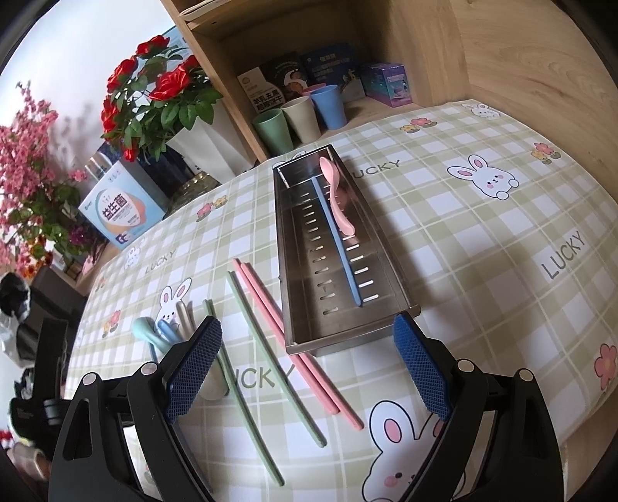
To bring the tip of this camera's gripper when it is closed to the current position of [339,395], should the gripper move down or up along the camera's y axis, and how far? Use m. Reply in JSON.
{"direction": "down", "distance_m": 0.071}

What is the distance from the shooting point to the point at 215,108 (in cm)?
39.7

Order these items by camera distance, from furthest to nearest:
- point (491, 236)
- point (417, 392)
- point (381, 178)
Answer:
1. point (381, 178)
2. point (491, 236)
3. point (417, 392)

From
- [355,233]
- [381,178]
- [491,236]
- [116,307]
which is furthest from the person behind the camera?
[116,307]

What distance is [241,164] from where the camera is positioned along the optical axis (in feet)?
1.675

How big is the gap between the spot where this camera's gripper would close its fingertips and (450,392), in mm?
85

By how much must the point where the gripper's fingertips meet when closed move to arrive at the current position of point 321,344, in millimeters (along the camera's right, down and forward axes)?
(10, 23, 26)

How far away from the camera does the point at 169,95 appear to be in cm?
28.7

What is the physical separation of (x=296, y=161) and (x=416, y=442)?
0.366 m

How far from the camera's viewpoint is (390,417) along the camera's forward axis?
13.5 cm

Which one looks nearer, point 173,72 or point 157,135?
point 173,72

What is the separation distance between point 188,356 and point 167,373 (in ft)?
0.041

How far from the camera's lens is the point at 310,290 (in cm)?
23.4

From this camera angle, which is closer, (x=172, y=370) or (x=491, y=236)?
(x=172, y=370)

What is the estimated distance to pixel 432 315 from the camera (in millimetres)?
170

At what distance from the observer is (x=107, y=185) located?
49.9 centimetres

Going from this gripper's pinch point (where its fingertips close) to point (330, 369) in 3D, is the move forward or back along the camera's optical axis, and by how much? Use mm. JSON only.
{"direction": "forward", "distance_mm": 48}

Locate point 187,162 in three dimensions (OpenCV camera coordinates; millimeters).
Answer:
(-397, -320, 696)

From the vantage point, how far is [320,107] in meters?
0.474

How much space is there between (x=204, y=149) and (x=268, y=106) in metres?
0.247

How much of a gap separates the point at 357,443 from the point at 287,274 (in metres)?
0.153

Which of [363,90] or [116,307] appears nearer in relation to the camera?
[116,307]

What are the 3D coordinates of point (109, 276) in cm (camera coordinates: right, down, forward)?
(-55.7, 5.6, 51.2)

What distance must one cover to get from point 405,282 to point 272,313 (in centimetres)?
13.1

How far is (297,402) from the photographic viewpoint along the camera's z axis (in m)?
0.168

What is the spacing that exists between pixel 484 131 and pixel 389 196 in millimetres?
256

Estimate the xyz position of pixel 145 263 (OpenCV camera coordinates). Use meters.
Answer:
(-0.348, 0.015, 0.436)
